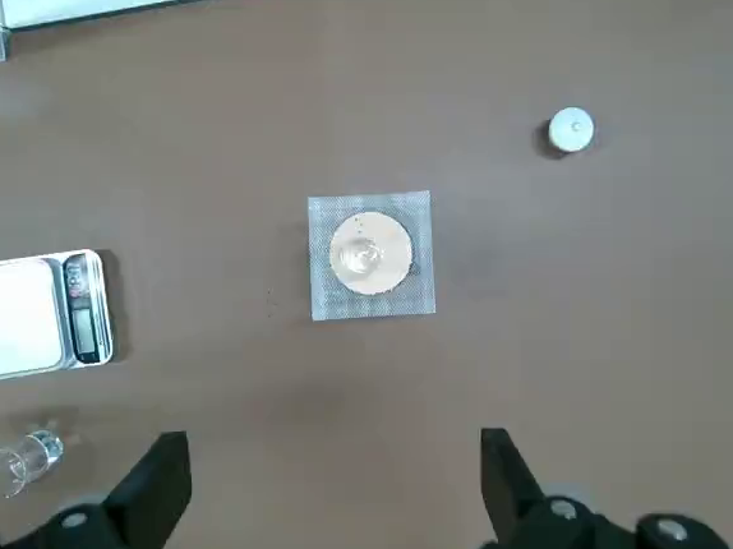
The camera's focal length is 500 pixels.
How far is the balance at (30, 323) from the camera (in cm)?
62.0
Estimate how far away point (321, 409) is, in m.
0.633
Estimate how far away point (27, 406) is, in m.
0.650
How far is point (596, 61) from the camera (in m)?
0.614
